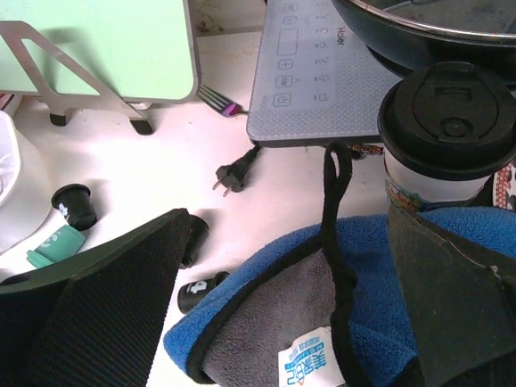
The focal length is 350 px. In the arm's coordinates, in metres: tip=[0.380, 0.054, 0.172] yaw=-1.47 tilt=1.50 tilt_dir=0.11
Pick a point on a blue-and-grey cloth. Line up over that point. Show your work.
Blue-and-grey cloth: at (285, 316)
Going straight down, the gripper lands at: (300, 276)
Offset right in the picture: about -0.009 m
Offset up in the picture: about -0.022 m
Picture right, in the arm's axes = (cos(yaw), sin(yaw)) = (cos(-1.47), sin(-1.47)) = (0.101, -0.995)
Picture up, in the arm's axes = (-sin(yaw), cos(yaw)) = (0.995, 0.101)
Move = offset right * picture right + offset up * picture up = -0.009 * (0.101, -0.995) + (-0.022) * (0.995, 0.101) = (-0.023, 0.007) m
New position = tip + move = (0.380, 0.054) + (-0.023, 0.007) = (0.357, 0.061) m
Length of the move = sqrt((-0.023)^2 + 0.007^2) = 0.024 m
Already lined up (within 0.02 m)? 0.024 >= 0.02, so no
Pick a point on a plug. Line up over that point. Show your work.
Plug: at (233, 173)
Going straight down, the gripper lands at: (300, 276)
Offset right in the picture: about -0.071 m
Offset up in the picture: about 0.127 m
Picture right, in the arm's axes = (cos(yaw), sin(yaw)) = (cos(-1.47), sin(-1.47)) = (0.101, -0.995)
Picture up, in the arm's axes = (-sin(yaw), cos(yaw)) = (0.995, 0.101)
Move = offset right * picture right + offset up * picture up = -0.071 * (0.101, -0.995) + 0.127 * (0.995, 0.101) = (0.119, 0.083) m
New position = tip + move = (0.380, 0.054) + (0.119, 0.083) = (0.499, 0.137) m
Length of the move = sqrt(0.119^2 + 0.083^2) = 0.145 m
Already lined up (within 0.02 m)? 0.145 >= 0.02, so no
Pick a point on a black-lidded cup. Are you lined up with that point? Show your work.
Black-lidded cup: at (450, 133)
Going straight down, the gripper lands at: (300, 276)
Offset right in the picture: about 0.095 m
Offset up in the picture: about 0.066 m
Picture right, in the arm's axes = (cos(yaw), sin(yaw)) = (cos(-1.47), sin(-1.47)) = (0.101, -0.995)
Picture up, in the arm's axes = (-sin(yaw), cos(yaw)) = (0.995, 0.101)
Move = offset right * picture right + offset up * picture up = 0.095 * (0.101, -0.995) + 0.066 * (0.995, 0.101) = (0.075, -0.088) m
New position = tip + move = (0.380, 0.054) + (0.075, -0.088) = (0.455, -0.034) m
Length of the move = sqrt(0.075^2 + (-0.088)^2) = 0.116 m
Lined up (within 0.02 m)? 0.116 >= 0.02, so no
